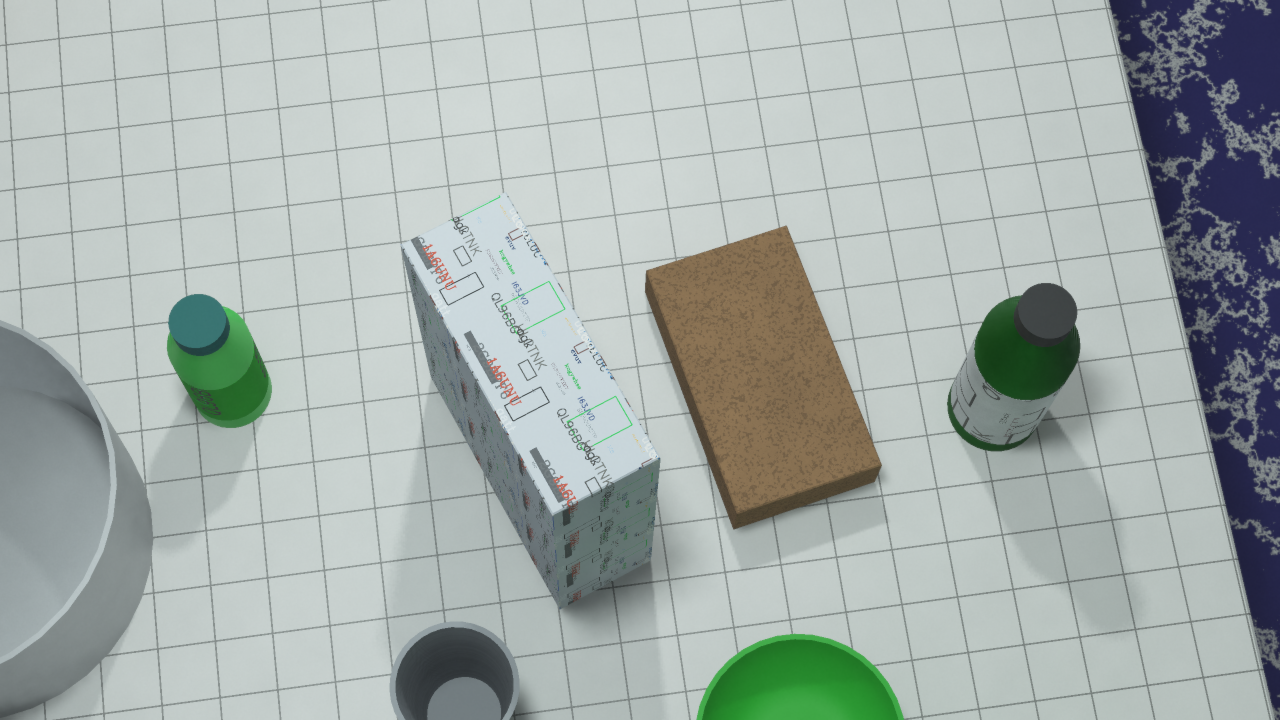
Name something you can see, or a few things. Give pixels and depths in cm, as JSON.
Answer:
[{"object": "box", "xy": [534, 399], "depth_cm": 106.3}]

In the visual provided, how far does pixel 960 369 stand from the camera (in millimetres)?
1243

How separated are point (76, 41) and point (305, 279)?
0.688ft

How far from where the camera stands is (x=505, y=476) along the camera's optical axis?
3.810ft

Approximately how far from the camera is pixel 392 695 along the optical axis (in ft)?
3.73

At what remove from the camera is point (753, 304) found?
4.146ft

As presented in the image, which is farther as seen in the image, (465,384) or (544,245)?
(544,245)

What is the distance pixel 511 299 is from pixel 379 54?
32.6 centimetres

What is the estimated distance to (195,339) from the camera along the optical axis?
1163 millimetres

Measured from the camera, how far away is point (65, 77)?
134.0 centimetres

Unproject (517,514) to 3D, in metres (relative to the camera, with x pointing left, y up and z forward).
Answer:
(0.066, -0.083, 1.201)

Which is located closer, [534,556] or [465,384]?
[465,384]

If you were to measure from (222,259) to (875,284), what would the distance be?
381 mm

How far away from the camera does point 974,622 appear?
49.02 inches

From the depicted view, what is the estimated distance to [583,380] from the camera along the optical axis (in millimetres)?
1066

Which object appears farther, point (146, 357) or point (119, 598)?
point (146, 357)

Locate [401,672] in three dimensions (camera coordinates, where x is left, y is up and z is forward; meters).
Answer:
(0.122, -0.160, 1.148)

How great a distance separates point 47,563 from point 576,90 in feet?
1.35
